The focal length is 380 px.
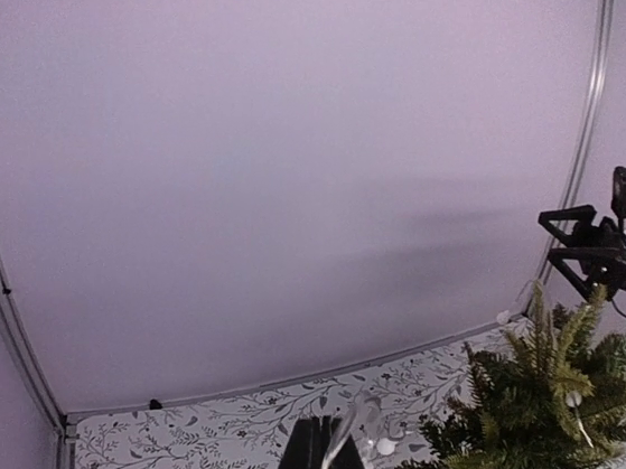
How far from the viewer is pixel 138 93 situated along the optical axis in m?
0.416

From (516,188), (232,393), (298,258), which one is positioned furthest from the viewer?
(516,188)

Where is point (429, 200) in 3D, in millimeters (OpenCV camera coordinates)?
(209, -61, 664)

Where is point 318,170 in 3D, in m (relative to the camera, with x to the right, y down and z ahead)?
(0.008, -0.094, 0.558)

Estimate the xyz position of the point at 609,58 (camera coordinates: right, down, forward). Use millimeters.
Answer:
(715, -429, 661)

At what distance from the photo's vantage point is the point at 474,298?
854mm

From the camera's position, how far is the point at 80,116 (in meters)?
0.399

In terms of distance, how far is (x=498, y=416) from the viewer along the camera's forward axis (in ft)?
0.994

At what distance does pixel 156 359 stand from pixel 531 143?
84.9 cm

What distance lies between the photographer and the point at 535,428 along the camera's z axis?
0.927 feet

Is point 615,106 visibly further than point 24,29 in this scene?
Yes

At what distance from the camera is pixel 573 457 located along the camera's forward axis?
0.272m

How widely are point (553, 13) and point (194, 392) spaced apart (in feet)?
3.414

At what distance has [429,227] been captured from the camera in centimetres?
69.3

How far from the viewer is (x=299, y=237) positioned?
0.596 meters

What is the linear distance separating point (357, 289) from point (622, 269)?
1.498 ft

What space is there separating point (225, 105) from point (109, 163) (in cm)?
16.9

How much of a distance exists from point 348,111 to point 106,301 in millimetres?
459

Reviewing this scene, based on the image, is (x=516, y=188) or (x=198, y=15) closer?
(x=198, y=15)

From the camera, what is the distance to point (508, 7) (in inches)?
21.40

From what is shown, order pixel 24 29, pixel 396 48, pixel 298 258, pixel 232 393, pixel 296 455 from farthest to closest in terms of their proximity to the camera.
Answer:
pixel 232 393 → pixel 298 258 → pixel 396 48 → pixel 24 29 → pixel 296 455

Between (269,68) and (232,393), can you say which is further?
(232,393)

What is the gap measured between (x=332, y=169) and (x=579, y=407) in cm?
44.8
